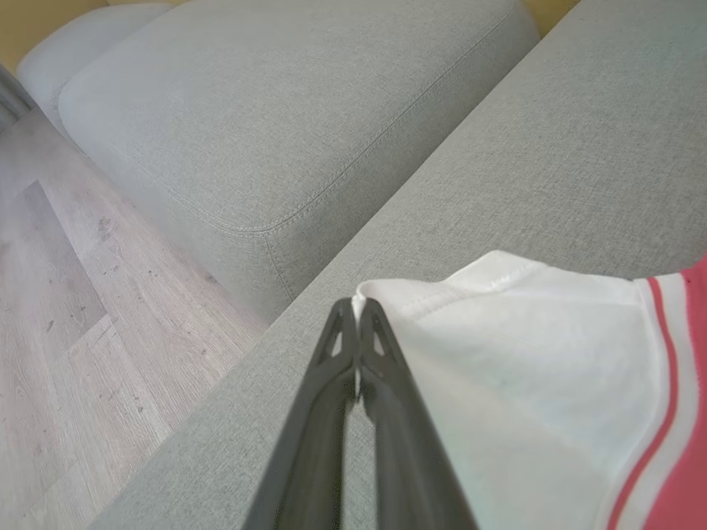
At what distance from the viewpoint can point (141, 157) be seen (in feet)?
1.781

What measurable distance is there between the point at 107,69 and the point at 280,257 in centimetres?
81.1

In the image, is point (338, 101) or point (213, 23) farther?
point (213, 23)

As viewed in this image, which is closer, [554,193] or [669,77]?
[554,193]

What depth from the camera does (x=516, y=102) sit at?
12.16 inches

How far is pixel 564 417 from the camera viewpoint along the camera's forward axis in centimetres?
13.5

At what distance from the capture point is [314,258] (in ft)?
1.235

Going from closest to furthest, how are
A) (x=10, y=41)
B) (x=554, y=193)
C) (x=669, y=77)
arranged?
(x=554, y=193), (x=669, y=77), (x=10, y=41)

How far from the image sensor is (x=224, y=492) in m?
0.181

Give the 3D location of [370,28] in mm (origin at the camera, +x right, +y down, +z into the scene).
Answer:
(23, -325, 499)

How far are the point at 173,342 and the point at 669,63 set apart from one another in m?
0.853

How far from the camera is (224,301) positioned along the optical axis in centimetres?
78.1

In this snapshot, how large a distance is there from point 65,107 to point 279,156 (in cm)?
86.5

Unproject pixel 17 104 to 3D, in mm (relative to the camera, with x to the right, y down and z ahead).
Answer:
(-2277, -1094, 2375)

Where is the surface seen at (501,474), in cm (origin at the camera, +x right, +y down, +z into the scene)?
(5.6, 8.0, 13.1)

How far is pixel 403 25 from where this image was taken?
1.577 ft

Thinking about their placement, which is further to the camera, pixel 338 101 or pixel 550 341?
pixel 338 101

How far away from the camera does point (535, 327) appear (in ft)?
0.482

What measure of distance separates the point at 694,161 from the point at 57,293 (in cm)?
132.8

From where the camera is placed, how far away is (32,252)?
1203 mm

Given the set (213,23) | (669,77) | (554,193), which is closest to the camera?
(554,193)

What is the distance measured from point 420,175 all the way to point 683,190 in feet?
0.573

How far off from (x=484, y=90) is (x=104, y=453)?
879mm
